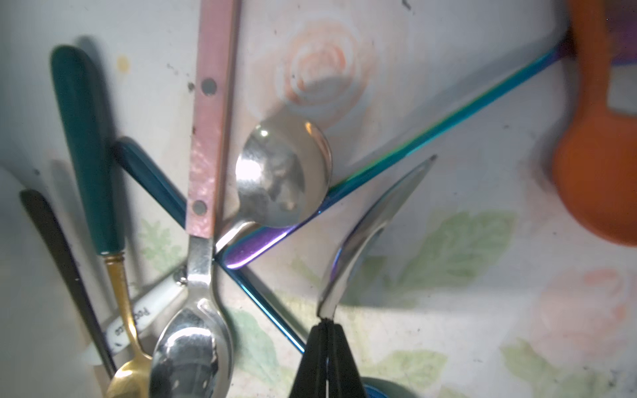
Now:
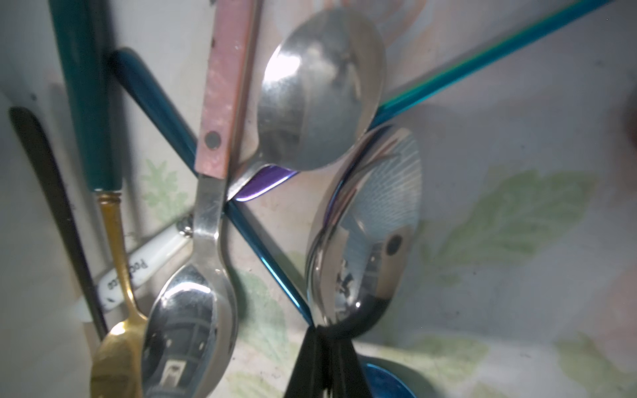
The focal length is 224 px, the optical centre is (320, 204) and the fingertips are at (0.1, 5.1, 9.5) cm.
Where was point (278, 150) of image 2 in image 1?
[255, 210]
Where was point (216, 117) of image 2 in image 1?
[201, 188]
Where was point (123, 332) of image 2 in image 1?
[130, 371]
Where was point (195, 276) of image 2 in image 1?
[191, 317]
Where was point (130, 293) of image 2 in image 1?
[135, 336]
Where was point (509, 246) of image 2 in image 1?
[454, 272]
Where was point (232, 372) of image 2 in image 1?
[232, 396]
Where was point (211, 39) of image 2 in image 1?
[192, 126]
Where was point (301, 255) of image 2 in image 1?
[284, 291]
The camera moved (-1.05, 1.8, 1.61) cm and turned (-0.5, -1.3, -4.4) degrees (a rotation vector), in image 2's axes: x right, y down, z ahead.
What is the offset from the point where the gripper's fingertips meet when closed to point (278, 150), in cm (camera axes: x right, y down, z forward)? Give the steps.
In image 1: (255, 210)
Lens distortion: small
With the camera's turn undone = (255, 210) rotated by (0.5, 1.3, 4.4) degrees = (260, 203)
Shift in y = 203 - 150 = 53 px
Pixels from centre = 203 - 204 = -1 px
Depth = (focal length × move down - pixels from centre × move ahead) / shift = (224 × 1.8 - (-1) × 1.61) / 53 = (403.2 - (-1.61)) / 53 = 404.81 / 53 = 7.6 cm
Right of the camera = (x - centre x) × depth / focal length = (278 - 320) × 7.6 / 224 = -1.4 cm
Down from the camera = (y - centre y) × depth / focal length = (150 - 204) × 7.6 / 224 = -1.8 cm
Offset = (right, down, depth) - fingertips = (-1.4, -1.8, 7.6) - (0.1, 5.1, 9.5) = (-1.5, -6.9, -1.9) cm
Between the fingers? no
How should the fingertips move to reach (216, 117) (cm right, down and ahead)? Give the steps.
In image 1: (201, 188)
Lens distortion: small
With the camera's turn undone = (201, 188) rotated by (0.5, 1.3, 4.4) degrees = (209, 177)
Shift in y = 177 - 117 = 60 px
Pixels from centre = 177 - 204 = -27 px
Depth = (focal length × move down - pixels from centre × move ahead) / shift = (224 × 1.8 - (-27) × 1.61) / 60 = (403.2 - (-43.47)) / 60 = 446.67 / 60 = 7.4 cm
Right of the camera ≈ -3.5 cm
Down from the camera ≈ -2.7 cm
Offset = (right, down, depth) - fingertips = (-3.5, -2.7, 7.4) - (0.1, 5.1, 9.5) = (-3.6, -7.8, -2.1) cm
Between the fingers? no
